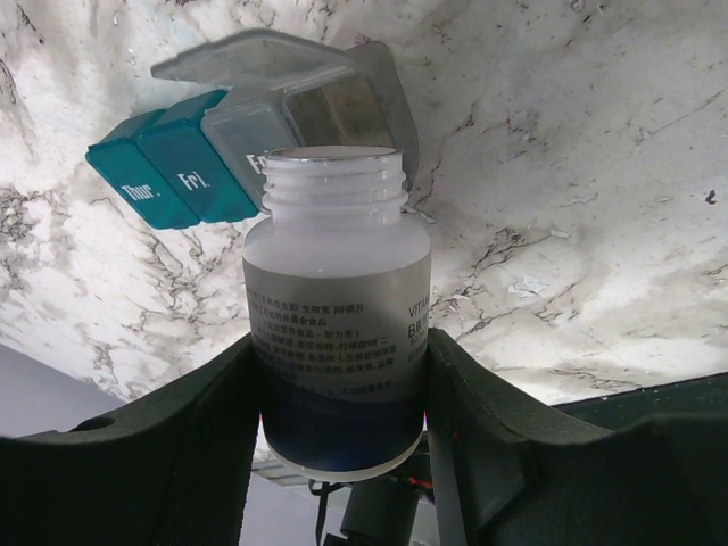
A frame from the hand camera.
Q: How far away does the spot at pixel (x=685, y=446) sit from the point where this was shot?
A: approximately 0.034 metres
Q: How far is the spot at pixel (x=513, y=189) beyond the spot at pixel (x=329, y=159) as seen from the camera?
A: approximately 0.049 metres
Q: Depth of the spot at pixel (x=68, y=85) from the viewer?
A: approximately 0.165 metres
